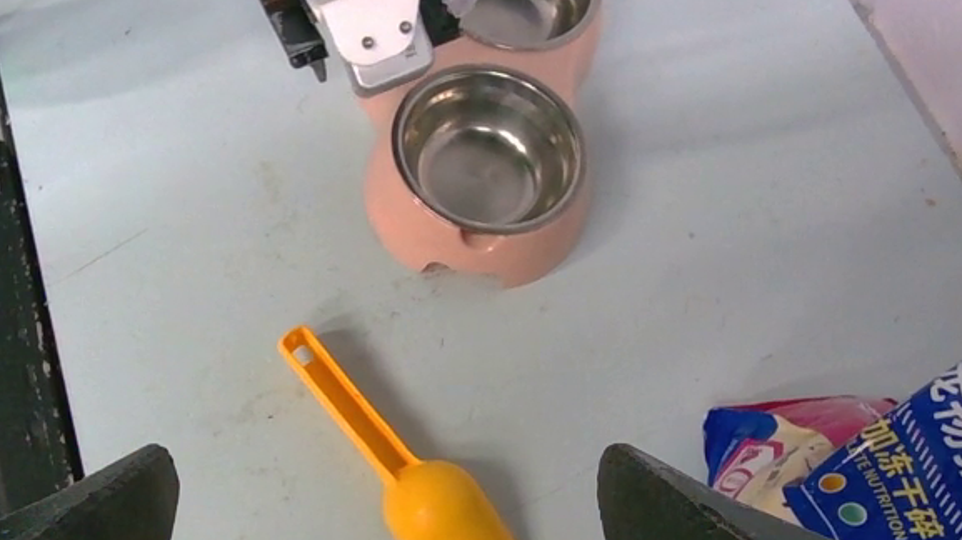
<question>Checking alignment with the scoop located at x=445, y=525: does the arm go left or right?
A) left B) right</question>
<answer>B</answer>
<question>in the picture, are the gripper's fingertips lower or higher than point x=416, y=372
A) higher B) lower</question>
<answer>B</answer>
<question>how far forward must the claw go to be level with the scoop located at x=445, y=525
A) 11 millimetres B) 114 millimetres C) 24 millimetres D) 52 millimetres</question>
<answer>B</answer>
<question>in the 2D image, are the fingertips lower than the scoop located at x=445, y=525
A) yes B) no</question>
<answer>B</answer>
